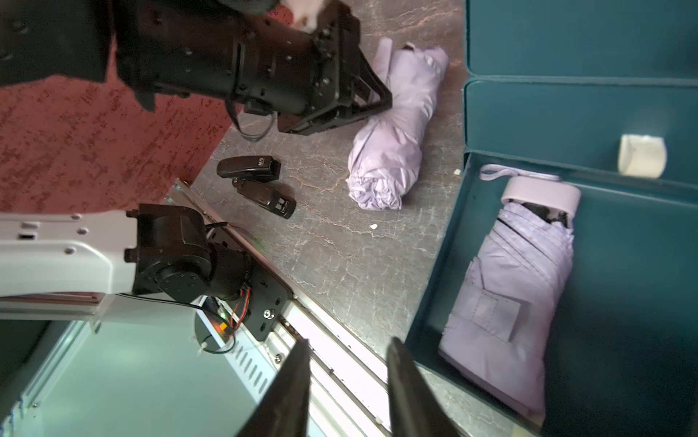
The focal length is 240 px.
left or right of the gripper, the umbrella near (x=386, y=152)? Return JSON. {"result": "right"}
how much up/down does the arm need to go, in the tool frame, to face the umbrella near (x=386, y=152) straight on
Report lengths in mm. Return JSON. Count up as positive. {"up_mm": 30}
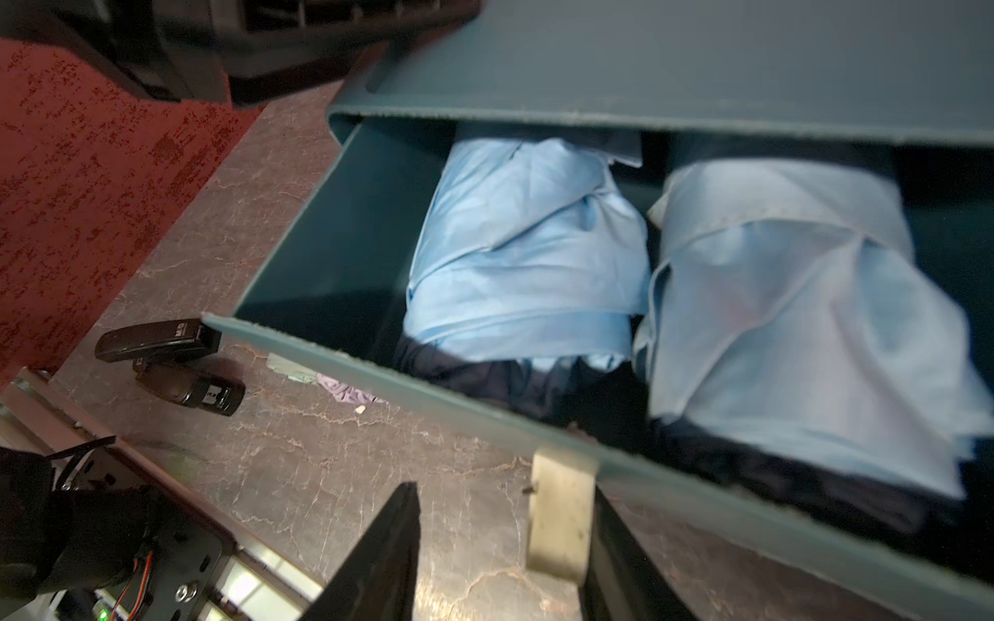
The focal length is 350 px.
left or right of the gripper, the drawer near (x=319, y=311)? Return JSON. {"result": "left"}
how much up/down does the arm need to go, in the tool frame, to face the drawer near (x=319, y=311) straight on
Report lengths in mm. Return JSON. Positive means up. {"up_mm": 34}
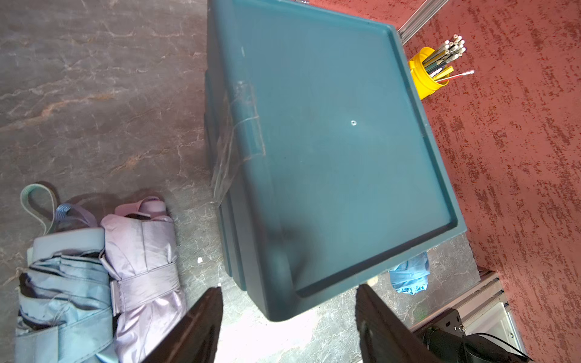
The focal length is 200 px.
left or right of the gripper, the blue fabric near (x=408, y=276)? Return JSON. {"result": "right"}
